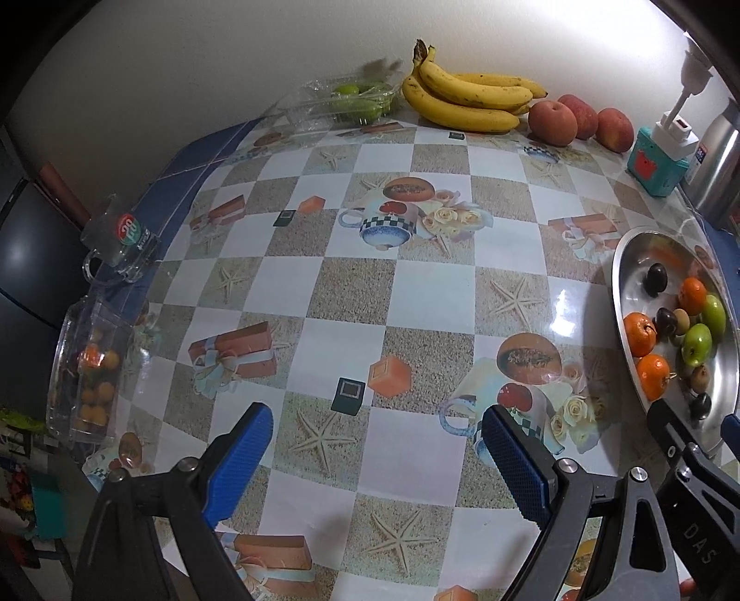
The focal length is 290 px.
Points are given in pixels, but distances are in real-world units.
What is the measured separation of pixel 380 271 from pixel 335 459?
15.2 centimetres

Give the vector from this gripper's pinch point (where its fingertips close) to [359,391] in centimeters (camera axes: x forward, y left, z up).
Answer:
(6.6, 1.1, -1.2)

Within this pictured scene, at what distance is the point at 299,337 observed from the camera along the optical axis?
0.22 metres

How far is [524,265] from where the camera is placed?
0.22 metres

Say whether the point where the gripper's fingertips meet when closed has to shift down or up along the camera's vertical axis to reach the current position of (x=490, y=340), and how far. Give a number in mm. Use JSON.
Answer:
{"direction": "up", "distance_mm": 24}

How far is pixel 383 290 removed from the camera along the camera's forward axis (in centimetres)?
22.8

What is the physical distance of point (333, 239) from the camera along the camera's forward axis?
258 millimetres

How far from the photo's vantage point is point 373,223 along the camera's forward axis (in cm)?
25.8

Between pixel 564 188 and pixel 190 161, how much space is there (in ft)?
2.17

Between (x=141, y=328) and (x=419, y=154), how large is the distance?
0.40 meters

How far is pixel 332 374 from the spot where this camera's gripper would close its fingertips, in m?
0.08

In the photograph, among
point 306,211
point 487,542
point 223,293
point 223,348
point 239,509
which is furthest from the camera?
point 306,211

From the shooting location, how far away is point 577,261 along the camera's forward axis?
210 mm

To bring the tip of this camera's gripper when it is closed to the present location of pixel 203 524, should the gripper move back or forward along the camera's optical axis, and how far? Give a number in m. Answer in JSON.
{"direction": "back", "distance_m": 0.085}

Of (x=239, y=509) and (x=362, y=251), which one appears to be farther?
(x=362, y=251)

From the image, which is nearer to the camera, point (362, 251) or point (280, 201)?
point (362, 251)

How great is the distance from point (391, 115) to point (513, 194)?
0.24 meters

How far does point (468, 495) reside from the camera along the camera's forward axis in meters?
0.16

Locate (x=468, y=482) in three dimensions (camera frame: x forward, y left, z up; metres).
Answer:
(0.159, -0.062, -0.104)

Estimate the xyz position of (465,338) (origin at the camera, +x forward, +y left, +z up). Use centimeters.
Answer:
(20.1, -6.7, -1.0)

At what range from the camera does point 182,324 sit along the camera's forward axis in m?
0.25

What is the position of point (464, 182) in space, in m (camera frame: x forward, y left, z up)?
(0.265, -0.096, 0.153)

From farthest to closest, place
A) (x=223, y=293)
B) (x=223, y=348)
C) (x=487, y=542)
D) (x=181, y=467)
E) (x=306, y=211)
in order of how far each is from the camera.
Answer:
(x=306, y=211) → (x=223, y=293) → (x=223, y=348) → (x=487, y=542) → (x=181, y=467)

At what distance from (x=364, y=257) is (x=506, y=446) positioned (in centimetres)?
19.6

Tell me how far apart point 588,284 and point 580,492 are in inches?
8.55

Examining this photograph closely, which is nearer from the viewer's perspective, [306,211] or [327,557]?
[327,557]

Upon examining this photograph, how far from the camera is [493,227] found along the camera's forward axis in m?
0.24
